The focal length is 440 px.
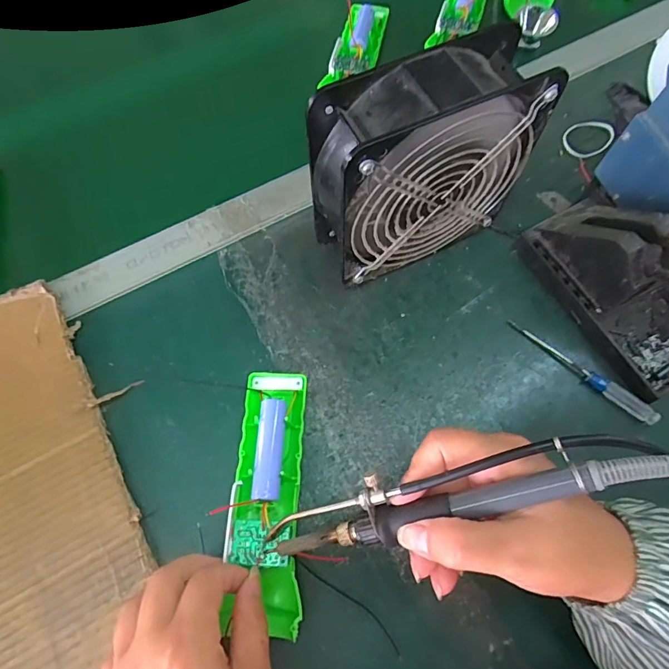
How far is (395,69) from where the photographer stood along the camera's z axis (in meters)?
0.255

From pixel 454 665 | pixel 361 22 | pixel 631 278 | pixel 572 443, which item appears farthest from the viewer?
pixel 361 22

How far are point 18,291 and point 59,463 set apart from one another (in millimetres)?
146

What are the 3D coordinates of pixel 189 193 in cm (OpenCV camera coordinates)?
(-19.4, -18.9, 59.4)

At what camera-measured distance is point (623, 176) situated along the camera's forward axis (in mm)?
374

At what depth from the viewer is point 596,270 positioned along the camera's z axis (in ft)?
1.081

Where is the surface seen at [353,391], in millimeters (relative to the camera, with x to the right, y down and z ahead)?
(14, 43, 335)

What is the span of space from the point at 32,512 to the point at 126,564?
75 mm

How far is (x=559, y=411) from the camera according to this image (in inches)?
13.08

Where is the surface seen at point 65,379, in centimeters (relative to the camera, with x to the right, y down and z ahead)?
(-19.8, 3.3, 32.6)

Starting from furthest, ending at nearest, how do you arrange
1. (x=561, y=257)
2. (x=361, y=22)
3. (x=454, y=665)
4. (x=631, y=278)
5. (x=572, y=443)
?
(x=361, y=22) → (x=561, y=257) → (x=631, y=278) → (x=454, y=665) → (x=572, y=443)

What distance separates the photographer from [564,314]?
1.178ft

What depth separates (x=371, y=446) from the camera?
0.320 meters

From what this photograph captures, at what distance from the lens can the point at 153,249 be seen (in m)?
0.382

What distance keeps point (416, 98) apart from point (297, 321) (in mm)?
179

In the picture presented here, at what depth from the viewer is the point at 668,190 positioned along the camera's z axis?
337mm

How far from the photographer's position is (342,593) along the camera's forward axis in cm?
27.9

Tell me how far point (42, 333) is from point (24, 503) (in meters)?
0.124

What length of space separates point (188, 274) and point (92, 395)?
120 mm

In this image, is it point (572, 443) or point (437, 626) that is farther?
point (437, 626)

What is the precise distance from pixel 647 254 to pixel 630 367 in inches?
3.26

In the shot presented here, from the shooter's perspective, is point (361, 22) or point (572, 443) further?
point (361, 22)

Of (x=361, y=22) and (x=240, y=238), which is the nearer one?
(x=240, y=238)
